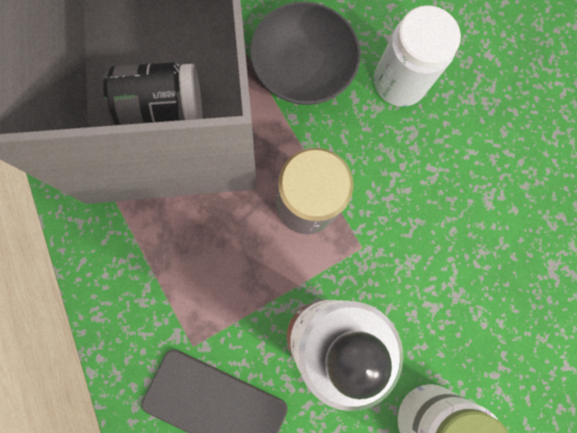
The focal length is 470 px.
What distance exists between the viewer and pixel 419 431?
453 mm

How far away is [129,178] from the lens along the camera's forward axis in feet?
1.516

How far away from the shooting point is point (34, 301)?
1.169 meters

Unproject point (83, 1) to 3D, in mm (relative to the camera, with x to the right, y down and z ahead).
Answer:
(-257, -270, 590)

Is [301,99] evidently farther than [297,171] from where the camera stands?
Yes

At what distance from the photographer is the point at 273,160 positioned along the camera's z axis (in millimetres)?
572

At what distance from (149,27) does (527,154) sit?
0.503m

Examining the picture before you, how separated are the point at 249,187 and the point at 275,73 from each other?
15.1 centimetres

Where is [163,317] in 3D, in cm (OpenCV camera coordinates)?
(-14.2, 11.5, 53.6)

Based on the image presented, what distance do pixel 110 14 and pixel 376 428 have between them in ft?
1.940

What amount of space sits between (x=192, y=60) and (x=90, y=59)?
12.4 centimetres

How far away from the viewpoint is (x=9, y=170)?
122.1cm

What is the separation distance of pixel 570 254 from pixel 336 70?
1.207ft

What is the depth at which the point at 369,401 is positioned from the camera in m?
0.320

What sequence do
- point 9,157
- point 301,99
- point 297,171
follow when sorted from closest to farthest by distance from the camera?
point 9,157
point 297,171
point 301,99

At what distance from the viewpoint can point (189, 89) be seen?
502 millimetres

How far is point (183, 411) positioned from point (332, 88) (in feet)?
1.349

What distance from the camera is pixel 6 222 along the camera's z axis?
3.930ft

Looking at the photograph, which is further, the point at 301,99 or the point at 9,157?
the point at 301,99

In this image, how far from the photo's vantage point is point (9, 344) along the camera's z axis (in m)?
1.150

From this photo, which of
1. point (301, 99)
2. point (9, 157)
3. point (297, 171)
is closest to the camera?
point (9, 157)

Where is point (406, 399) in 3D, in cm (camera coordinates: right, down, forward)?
(13.1, 20.3, 52.0)
